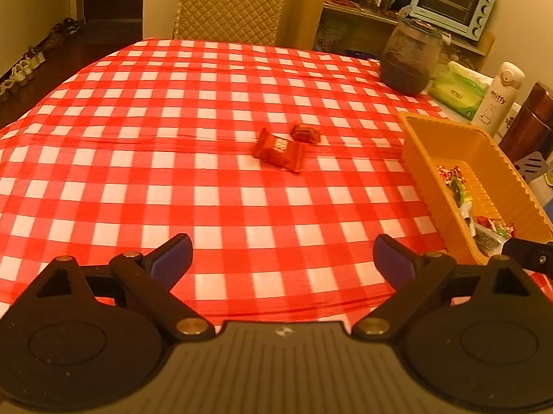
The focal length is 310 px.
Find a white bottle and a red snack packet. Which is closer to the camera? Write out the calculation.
White bottle: at (493, 110), depth ≈ 55.1 cm
Red snack packet: at (281, 152), depth ≈ 39.1 cm
Compare the depths: 39.1 < 55.1
Closer: red snack packet
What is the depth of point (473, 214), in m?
0.41
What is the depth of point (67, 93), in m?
0.43
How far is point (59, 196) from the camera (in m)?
0.29
